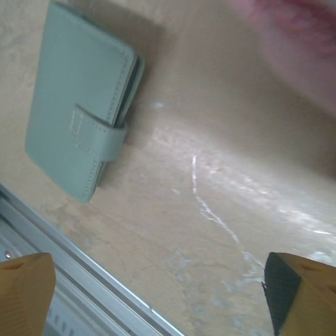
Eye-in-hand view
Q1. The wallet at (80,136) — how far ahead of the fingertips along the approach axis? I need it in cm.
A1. Approx. 8.7 centimetres

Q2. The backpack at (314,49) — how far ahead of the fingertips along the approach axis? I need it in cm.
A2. Approx. 5.2 centimetres

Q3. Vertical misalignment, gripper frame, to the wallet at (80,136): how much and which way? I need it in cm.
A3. Up: 1.4 centimetres

